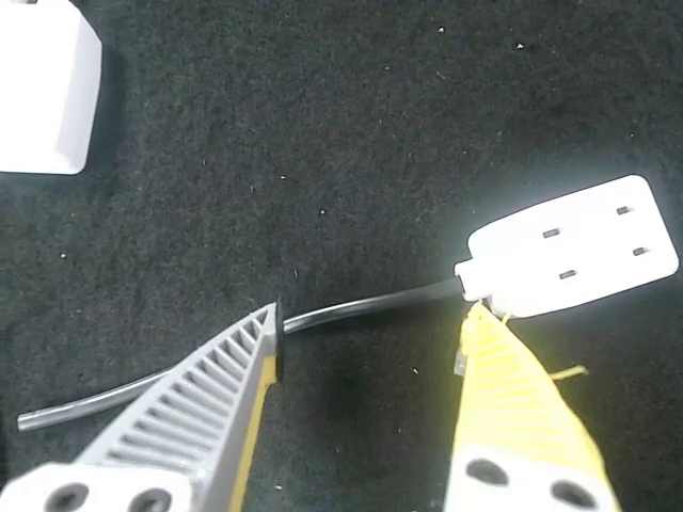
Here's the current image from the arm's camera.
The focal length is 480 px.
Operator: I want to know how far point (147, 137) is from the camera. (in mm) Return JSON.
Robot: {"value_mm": 165}
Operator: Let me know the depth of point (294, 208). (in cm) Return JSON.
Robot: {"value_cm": 15.9}
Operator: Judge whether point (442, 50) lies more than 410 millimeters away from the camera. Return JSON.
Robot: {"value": false}
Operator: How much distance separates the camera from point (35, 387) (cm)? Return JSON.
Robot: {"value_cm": 14.8}
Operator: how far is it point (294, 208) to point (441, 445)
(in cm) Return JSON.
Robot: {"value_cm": 8.5}
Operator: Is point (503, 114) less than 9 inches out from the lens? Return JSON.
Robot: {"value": true}
